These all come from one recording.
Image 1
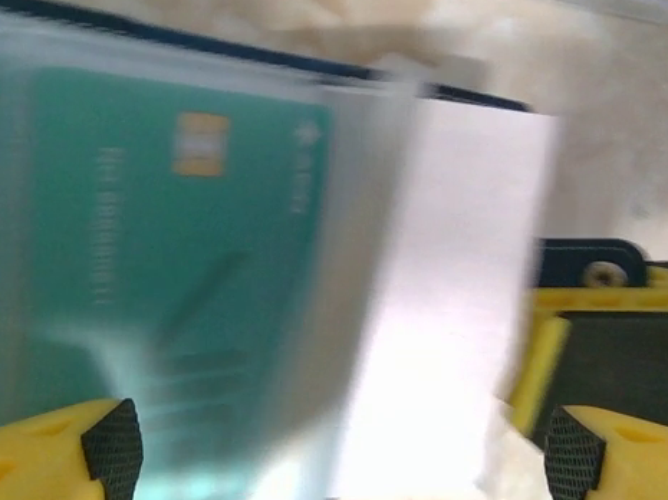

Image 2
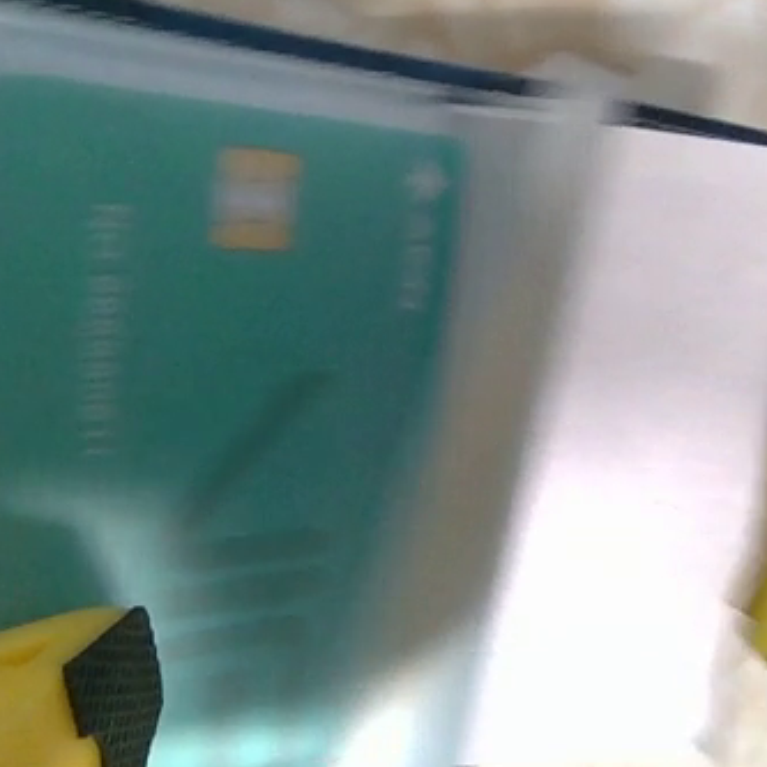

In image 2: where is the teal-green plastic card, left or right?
Left
